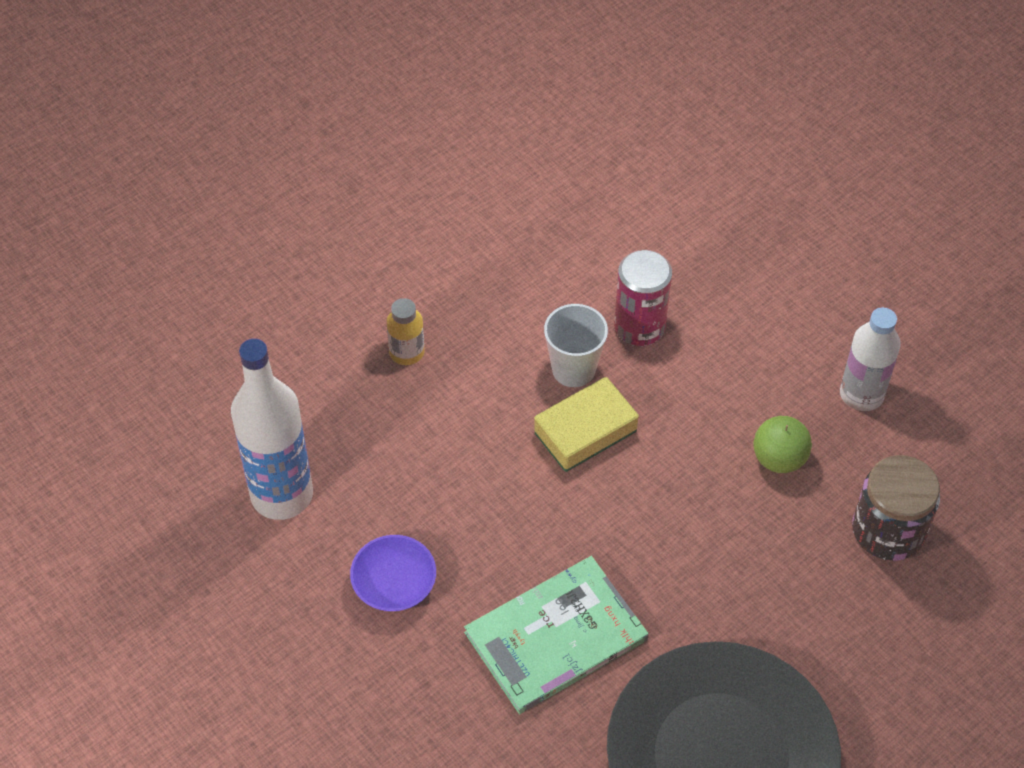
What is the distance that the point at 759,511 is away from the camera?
2210mm

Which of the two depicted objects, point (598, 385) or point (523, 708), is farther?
point (598, 385)

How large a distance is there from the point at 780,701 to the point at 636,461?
0.354 meters

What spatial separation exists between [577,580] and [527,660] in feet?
0.386

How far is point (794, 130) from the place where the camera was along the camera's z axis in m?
2.548

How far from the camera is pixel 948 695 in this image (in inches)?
81.79

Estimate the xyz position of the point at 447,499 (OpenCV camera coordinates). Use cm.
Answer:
(-7.8, 13.9, 221.8)

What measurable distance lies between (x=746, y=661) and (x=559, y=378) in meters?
0.441

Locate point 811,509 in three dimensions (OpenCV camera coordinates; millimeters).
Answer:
(360, 151, 2212)

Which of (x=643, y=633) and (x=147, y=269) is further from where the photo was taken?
(x=147, y=269)

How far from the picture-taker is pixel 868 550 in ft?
7.116

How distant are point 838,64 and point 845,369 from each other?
1.841ft

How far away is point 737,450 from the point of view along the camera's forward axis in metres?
2.258

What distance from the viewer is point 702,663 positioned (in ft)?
6.827

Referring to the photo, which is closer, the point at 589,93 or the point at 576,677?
the point at 576,677

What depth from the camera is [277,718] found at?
2.060 meters

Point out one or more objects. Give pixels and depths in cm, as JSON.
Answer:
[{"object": "bottle", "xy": [270, 438], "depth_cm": 205.2}, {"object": "cup", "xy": [575, 343], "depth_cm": 232.3}]

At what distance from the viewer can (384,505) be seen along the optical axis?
221.3 centimetres
